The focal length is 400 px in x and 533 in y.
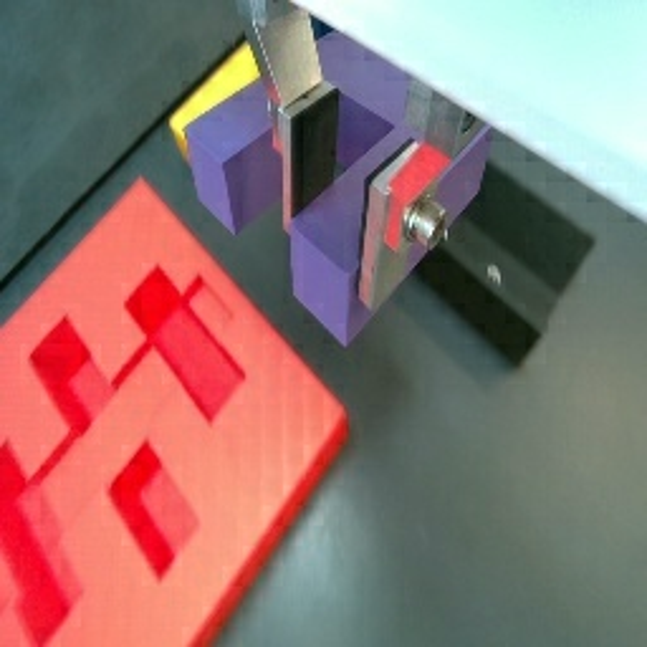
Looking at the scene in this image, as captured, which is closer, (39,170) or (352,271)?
(352,271)

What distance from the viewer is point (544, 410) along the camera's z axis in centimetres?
29.4

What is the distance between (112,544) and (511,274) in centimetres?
32.6

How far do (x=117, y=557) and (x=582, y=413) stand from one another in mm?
327

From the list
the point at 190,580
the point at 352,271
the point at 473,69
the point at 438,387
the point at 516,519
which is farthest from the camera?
the point at 438,387

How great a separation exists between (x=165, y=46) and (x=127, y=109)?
65 millimetres

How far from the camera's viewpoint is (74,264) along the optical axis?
311 millimetres

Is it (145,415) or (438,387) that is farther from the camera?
(438,387)

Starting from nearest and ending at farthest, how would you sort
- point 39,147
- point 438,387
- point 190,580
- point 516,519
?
point 190,580, point 516,519, point 438,387, point 39,147

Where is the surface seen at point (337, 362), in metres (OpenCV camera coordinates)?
(0.017, 0.022, 0.321)

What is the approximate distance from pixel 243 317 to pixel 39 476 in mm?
159

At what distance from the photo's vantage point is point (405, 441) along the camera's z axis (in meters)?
0.297

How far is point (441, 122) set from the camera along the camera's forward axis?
3.84 inches

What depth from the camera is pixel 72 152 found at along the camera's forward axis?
0.386 m

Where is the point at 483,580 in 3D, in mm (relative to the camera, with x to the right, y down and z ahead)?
(113, 128, 263)

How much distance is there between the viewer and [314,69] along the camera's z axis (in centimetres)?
13.0

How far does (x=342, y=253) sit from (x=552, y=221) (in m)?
0.248

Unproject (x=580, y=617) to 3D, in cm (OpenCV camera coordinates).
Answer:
(16.9, 14.0, 25.1)

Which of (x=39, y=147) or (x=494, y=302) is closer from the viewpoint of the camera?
(x=494, y=302)

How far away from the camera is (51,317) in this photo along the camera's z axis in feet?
0.978

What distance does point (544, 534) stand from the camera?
268 millimetres

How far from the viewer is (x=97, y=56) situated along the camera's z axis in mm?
386

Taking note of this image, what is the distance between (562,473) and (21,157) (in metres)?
0.501
